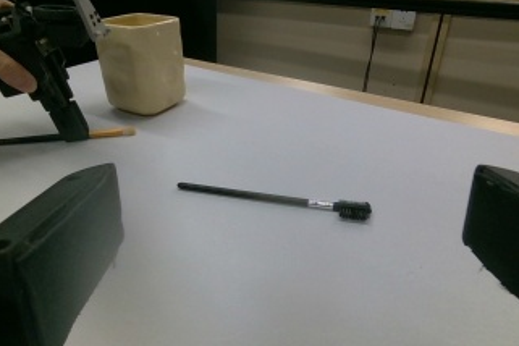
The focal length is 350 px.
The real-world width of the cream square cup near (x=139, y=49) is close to 0.10 metres.
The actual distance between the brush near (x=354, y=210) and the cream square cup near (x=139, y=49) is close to 0.29 metres.
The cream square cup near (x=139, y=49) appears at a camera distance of 0.40 metres.
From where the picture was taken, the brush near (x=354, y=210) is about 0.28 metres away.
